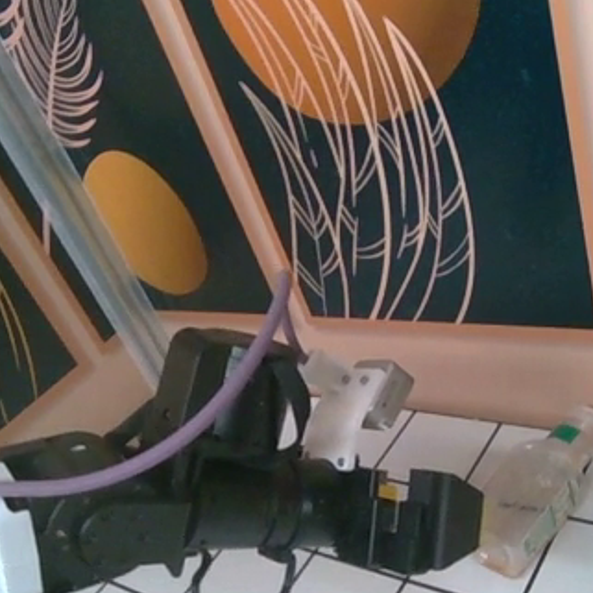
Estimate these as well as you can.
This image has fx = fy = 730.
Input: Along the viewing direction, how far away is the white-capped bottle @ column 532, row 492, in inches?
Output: 24.0 inches
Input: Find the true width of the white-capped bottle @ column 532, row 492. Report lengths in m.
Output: 0.070 meters
